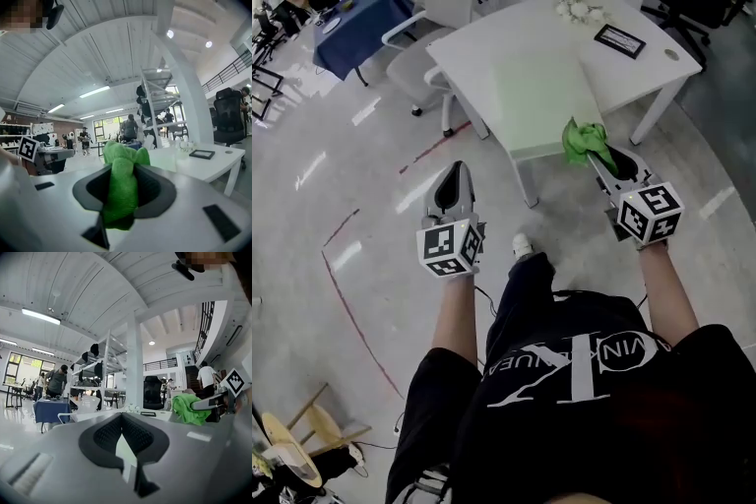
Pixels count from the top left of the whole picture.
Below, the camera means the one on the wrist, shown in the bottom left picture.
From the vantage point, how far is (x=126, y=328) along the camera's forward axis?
6.119ft

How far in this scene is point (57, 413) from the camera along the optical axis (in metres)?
1.016

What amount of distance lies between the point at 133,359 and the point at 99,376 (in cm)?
66.4

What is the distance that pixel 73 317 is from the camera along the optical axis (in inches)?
56.96

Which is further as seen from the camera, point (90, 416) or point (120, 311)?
point (120, 311)

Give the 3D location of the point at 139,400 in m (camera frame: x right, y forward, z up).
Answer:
(0.231, 1.184, -0.368)

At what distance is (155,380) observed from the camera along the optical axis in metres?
1.924

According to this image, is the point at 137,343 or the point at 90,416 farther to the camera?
the point at 137,343

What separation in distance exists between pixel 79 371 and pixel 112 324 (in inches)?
67.45

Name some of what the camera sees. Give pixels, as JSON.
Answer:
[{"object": "green cloth", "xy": [188, 408]}]

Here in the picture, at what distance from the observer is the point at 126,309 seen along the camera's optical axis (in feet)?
4.810

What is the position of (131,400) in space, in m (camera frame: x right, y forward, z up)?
(0.091, 1.155, -0.357)

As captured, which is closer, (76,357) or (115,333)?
(115,333)

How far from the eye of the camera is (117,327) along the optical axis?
1.819 metres

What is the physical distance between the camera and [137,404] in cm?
112.2

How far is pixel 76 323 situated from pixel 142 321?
1984mm

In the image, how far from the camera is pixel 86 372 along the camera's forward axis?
1.743 meters

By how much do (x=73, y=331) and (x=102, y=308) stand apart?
1195 millimetres
